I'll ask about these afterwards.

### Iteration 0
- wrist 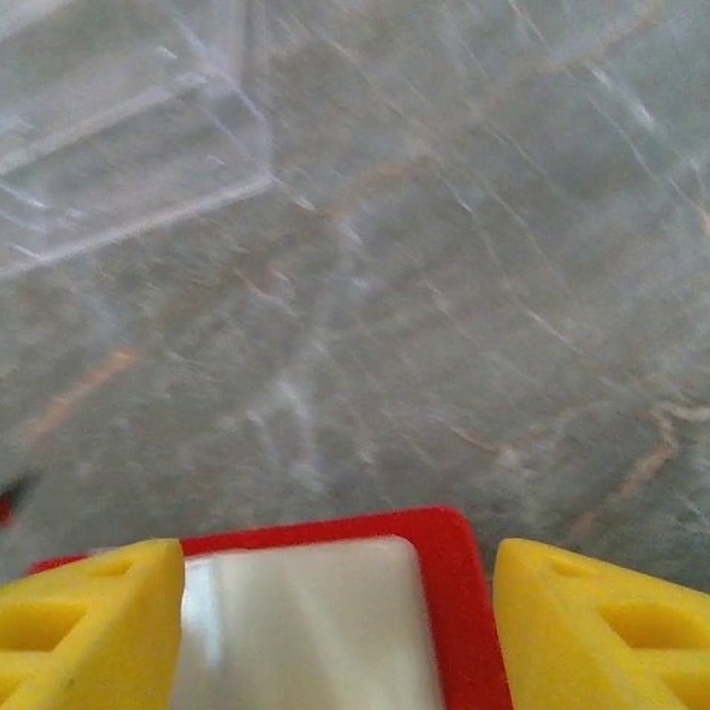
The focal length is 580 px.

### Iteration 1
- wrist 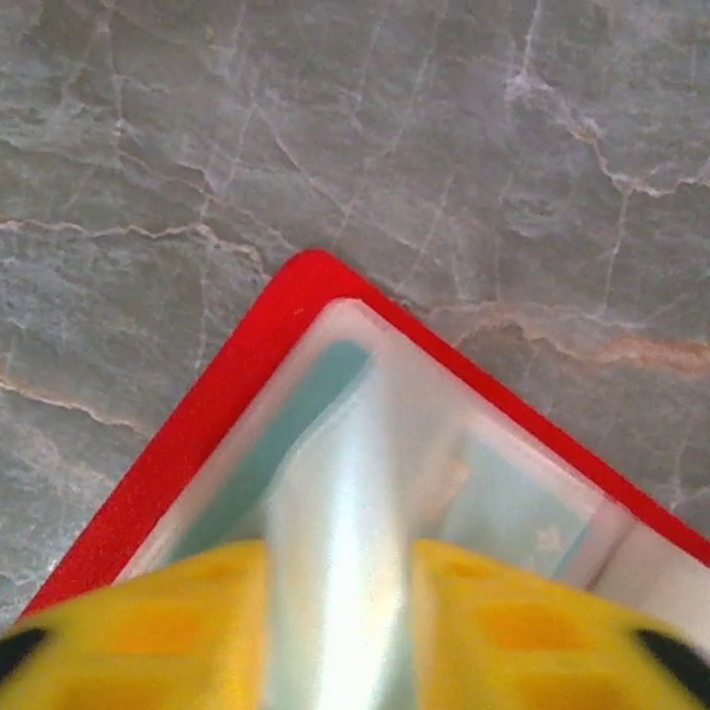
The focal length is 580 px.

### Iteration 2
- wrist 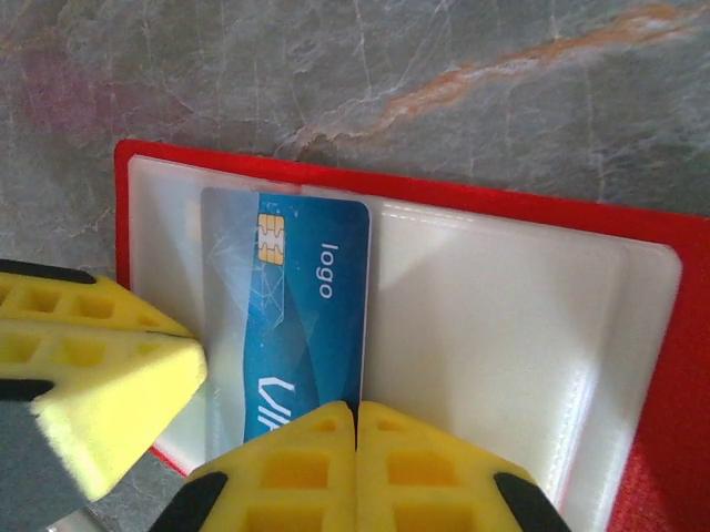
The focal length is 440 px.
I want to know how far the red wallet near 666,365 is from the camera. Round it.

approximately 0.07 metres

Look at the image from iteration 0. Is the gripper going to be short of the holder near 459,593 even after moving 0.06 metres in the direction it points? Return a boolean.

false

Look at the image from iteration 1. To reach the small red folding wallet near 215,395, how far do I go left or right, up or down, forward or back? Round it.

left 0.02 metres, then up 0.02 metres, then forward 0.02 metres

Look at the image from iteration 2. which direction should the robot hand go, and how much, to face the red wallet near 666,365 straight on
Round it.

right 0.05 metres, then up 0.03 metres

